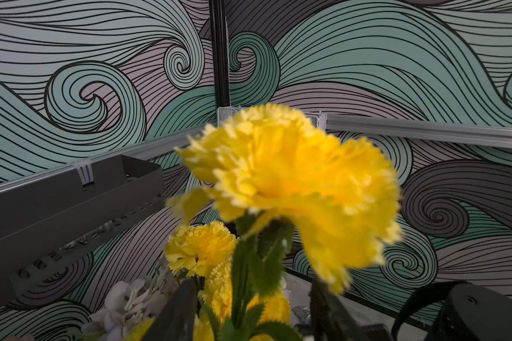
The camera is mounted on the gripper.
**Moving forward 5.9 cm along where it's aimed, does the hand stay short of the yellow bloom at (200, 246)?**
yes

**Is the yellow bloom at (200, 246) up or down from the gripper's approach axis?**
Shift down.

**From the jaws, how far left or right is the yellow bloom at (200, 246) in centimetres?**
Close to 5.0 cm left.

